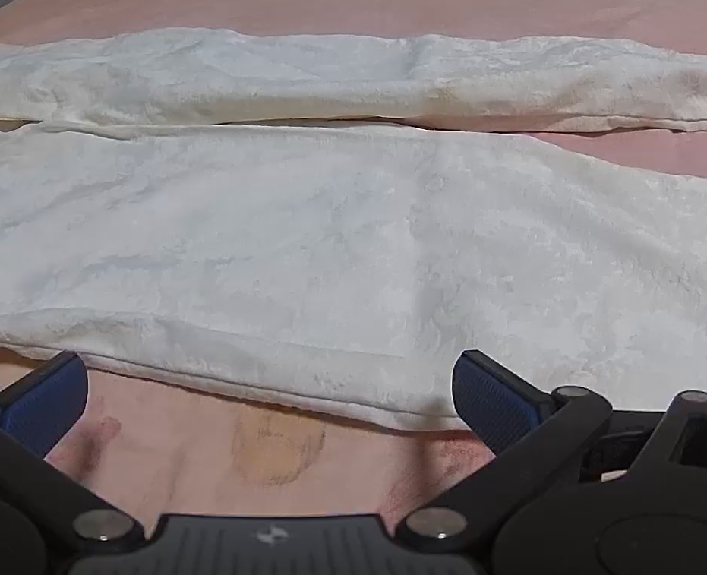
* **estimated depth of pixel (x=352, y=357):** 202 mm.
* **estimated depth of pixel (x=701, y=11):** 558 mm.
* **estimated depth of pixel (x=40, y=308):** 221 mm.
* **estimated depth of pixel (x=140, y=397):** 200 mm.
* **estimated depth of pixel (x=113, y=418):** 192 mm.
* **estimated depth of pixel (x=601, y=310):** 225 mm.
